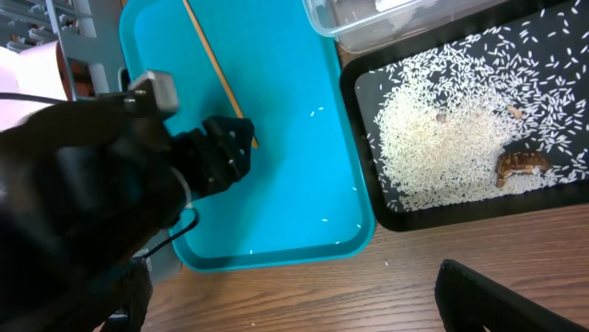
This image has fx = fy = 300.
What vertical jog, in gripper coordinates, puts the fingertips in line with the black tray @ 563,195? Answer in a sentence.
Go 7.0 cm down.

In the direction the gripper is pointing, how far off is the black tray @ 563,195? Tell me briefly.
Around 17.2 cm to go.

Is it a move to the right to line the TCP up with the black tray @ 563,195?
Yes

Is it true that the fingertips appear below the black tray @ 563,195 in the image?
Yes.

